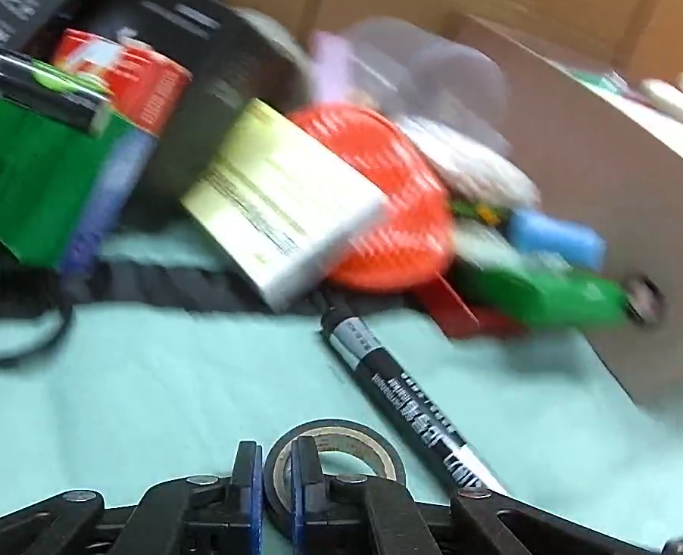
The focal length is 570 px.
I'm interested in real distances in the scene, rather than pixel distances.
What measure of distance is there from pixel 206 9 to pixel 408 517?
0.656 feet

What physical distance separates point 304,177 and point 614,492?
19.3cm

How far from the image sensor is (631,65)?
495 mm

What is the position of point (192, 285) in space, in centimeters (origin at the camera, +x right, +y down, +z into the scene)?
(-6.0, 0.3, 22.5)

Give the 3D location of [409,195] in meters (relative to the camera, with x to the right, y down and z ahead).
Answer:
(0.035, -0.041, 0.284)

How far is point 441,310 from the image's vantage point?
0.862 feet

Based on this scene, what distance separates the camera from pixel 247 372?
19.9 centimetres

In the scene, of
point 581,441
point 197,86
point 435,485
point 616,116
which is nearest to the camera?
point 435,485

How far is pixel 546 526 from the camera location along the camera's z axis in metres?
0.08

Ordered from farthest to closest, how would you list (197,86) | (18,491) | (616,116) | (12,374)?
(616,116), (197,86), (12,374), (18,491)

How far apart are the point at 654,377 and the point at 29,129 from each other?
309 millimetres

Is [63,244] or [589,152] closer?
[63,244]

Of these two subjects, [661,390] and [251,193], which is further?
[661,390]

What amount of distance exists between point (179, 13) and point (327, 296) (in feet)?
0.45

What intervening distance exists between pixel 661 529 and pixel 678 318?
105 mm

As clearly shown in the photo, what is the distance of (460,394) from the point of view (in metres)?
0.23

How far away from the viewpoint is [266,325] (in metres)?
0.22

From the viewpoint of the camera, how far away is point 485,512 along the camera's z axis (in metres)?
0.09

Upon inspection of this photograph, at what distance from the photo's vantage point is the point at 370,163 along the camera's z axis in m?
0.29

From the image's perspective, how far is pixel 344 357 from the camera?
218 millimetres

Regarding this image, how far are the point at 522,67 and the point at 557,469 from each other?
23.9cm

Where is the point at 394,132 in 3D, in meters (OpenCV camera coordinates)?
(0.030, -0.079, 0.301)

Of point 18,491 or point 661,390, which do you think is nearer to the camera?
point 18,491
